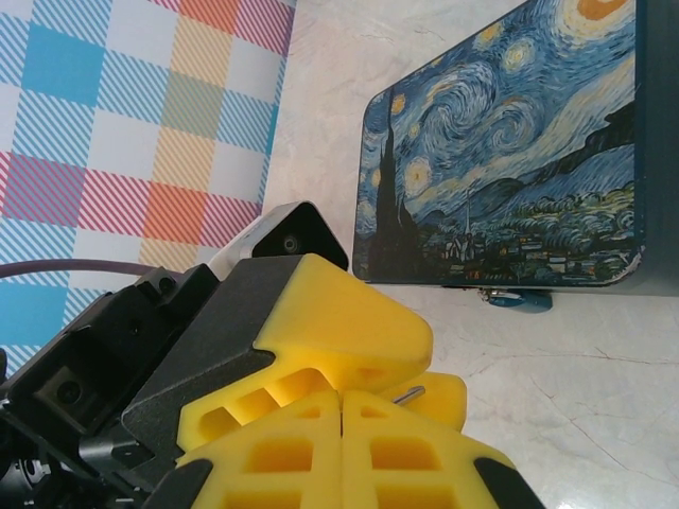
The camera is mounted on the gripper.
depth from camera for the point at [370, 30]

44.9 cm

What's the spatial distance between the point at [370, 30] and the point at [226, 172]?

34.8 cm

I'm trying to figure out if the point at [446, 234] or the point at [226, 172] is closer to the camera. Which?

the point at [446, 234]

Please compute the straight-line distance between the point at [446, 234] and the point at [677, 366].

11.7 cm

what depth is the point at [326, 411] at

7.9 cm

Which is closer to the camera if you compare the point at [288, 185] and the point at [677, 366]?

the point at [677, 366]

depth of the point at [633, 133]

14.2 cm

